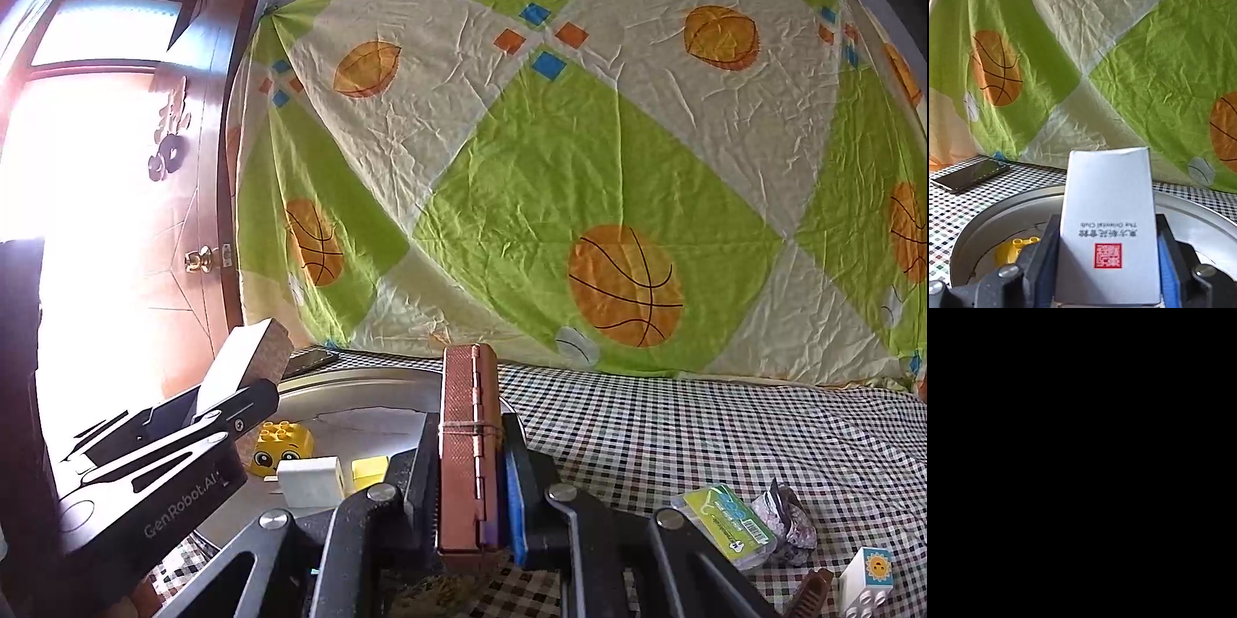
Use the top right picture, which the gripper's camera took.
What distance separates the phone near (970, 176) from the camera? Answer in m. 0.436m
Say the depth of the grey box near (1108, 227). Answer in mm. 105mm
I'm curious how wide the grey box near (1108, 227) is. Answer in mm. 40mm
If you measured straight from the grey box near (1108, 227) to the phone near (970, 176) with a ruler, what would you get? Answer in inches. 16.4in
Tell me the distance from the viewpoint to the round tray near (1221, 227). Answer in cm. 25.8cm
